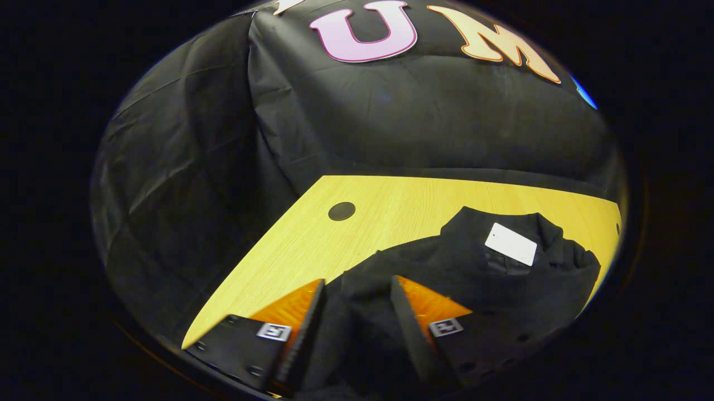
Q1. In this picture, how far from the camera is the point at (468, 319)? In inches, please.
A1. Around 2.5in

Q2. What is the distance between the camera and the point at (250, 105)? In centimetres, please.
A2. Around 47.8cm

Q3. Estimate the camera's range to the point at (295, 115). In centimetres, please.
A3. Around 50.1cm

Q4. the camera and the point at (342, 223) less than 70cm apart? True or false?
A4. True

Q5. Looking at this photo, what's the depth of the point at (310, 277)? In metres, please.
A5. Around 0.218m

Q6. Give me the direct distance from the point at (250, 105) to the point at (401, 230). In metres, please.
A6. Around 0.703m

